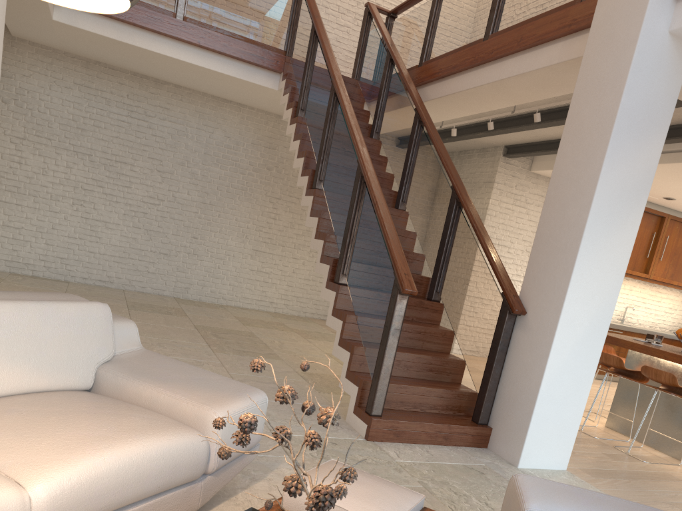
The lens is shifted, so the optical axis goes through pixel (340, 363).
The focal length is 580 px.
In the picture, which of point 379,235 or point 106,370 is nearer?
point 106,370

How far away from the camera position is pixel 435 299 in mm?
5037

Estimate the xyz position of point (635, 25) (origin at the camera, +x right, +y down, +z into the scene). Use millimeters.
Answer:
(1763, -2029, 3481)

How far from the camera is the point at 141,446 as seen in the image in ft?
6.54

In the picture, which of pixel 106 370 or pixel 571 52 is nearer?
pixel 106 370

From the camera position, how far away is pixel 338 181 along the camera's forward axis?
16.4 ft

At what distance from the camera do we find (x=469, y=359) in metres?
4.52

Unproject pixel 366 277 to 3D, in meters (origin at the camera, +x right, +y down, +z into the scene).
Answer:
(0.19, -0.64, 4.28)

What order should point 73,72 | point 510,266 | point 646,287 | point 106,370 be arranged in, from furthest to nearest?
point 646,287, point 510,266, point 73,72, point 106,370

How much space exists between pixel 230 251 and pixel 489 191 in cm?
387

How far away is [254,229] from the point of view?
8700 millimetres

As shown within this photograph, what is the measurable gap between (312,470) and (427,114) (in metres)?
4.51

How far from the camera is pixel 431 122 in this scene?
5.48m

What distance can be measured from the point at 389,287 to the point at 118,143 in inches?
220

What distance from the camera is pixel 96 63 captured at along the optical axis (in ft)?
24.3

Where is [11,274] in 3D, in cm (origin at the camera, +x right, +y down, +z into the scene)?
(-429, -116, 756)

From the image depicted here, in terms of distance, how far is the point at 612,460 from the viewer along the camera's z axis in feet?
15.3

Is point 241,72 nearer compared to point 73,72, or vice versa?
point 241,72

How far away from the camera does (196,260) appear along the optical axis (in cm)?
851

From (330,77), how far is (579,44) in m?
2.28

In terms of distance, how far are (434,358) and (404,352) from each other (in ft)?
0.86

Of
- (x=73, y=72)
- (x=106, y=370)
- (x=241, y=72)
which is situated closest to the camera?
(x=106, y=370)

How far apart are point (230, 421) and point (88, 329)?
0.79 metres
